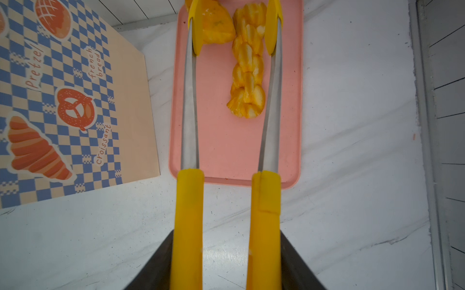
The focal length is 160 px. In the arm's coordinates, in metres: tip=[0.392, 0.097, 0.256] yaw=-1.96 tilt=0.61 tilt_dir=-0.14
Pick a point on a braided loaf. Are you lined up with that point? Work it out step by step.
Braided loaf: at (246, 105)
Going straight down, the gripper lands at: (247, 187)
Offset right in the image ≈ 0.001 m
Offset up in the image ≈ 0.150 m
Image right, in the arm's axes = (cos(yaw), sin(yaw)) = (cos(-1.96), sin(-1.96)) = (-0.379, -0.925)
Image up, in the arm's axes = (-sin(yaw), cos(yaw)) = (0.925, -0.379)
Move = offset right × image right + offset up × image up = 0.001 × (-0.379, -0.925) + 0.150 × (0.925, -0.379) = (0.138, -0.058) m
New position = tip + move = (0.392, 0.097) + (0.138, -0.058) = (0.530, 0.039) m
Distance to move = √(0.138² + (-0.058)²) = 0.150 m
Lined up (within 0.02 m)? 0.150 ≥ 0.02, so no
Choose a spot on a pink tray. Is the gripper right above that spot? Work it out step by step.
Pink tray: at (230, 135)
Going straight down, the gripper lands at: (247, 187)
Offset right in the image ≈ -0.035 m
Offset up in the image ≈ 0.100 m
Image right, in the arm's axes = (cos(yaw), sin(yaw)) = (cos(-1.96), sin(-1.96)) = (-0.379, -0.925)
Image up, in the arm's axes = (-sin(yaw), cos(yaw)) = (0.925, -0.379)
Move = offset right × image right + offset up × image up = -0.035 × (-0.379, -0.925) + 0.100 × (0.925, -0.379) = (0.106, -0.006) m
New position = tip + move = (0.392, 0.097) + (0.106, -0.006) = (0.498, 0.091) m
Distance to move = √(0.106² + (-0.006)²) = 0.106 m
Lined up (within 0.02 m)? 0.106 ≥ 0.02, so no
